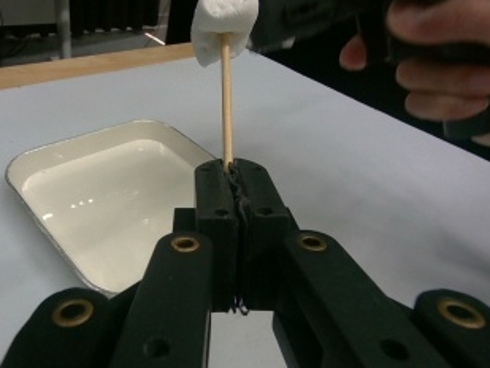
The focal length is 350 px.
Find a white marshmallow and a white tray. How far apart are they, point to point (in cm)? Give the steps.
White marshmallow: pixel (225, 10), depth: about 11.5 cm
White tray: pixel (102, 183), depth: about 27.3 cm
Gap in the image plane: about 10.3 cm
Depth gap = 27.3 - 11.5 = 15.8 cm
Total distance = sqrt(gap in the image plane^2 + depth gap^2) = sqrt(10.3^2 + 15.8^2) = 18.9 cm
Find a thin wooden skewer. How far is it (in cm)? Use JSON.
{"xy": [224, 43], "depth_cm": 13.2}
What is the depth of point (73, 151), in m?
0.286
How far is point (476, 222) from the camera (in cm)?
32.6
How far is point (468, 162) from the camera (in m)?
0.425
